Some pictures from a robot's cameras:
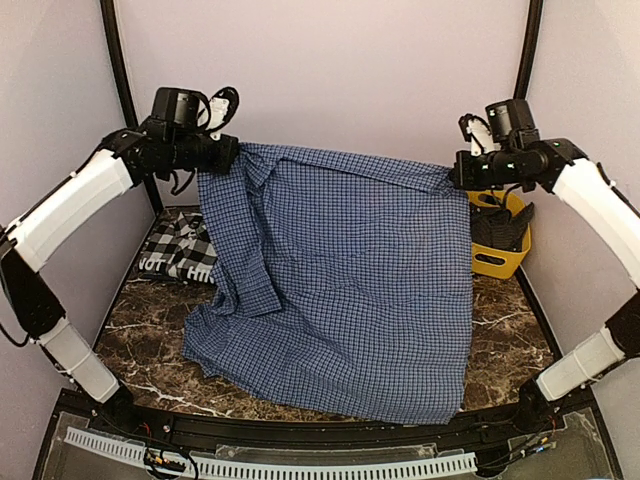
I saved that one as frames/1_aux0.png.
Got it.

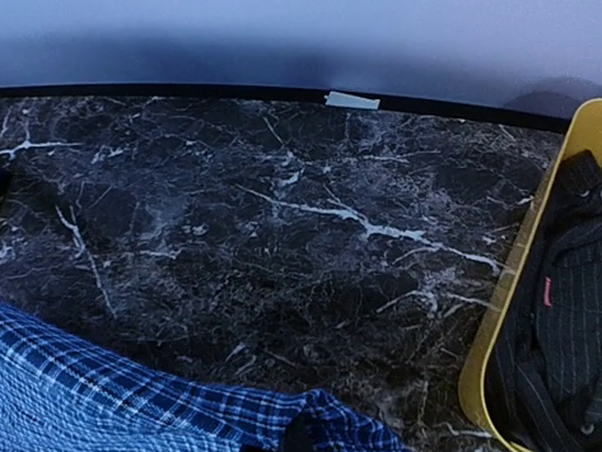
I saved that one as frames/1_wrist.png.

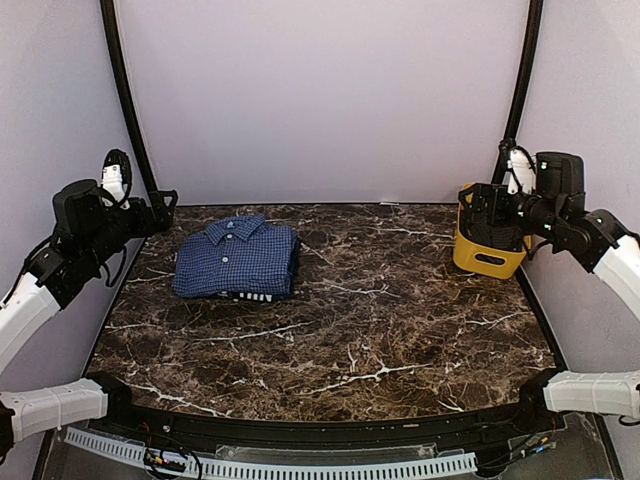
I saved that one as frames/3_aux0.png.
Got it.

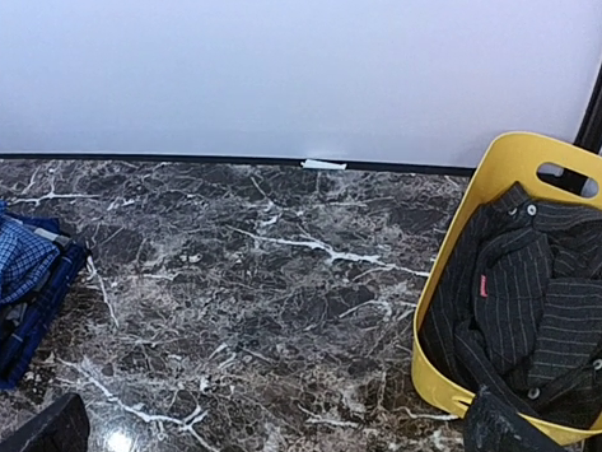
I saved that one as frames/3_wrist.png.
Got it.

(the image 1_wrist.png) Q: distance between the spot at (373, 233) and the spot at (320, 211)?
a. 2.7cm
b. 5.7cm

b

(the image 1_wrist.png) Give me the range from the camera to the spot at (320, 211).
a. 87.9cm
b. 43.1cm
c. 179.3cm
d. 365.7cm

b

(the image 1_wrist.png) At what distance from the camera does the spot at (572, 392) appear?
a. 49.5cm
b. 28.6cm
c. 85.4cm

b

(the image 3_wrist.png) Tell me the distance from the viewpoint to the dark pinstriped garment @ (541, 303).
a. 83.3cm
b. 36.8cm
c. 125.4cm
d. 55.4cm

b

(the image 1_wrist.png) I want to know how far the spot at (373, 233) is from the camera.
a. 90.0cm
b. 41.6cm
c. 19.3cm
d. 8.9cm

b

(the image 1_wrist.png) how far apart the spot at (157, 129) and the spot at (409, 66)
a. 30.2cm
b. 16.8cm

a

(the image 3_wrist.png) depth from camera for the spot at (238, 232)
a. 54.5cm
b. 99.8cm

a

